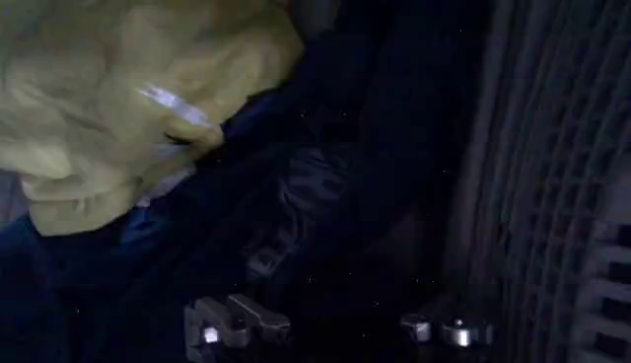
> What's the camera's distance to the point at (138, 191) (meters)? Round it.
0.23
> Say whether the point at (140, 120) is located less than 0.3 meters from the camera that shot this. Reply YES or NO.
YES
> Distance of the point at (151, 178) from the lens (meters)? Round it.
0.22
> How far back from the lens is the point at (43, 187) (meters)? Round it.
0.23
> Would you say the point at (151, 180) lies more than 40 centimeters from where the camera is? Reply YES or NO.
NO
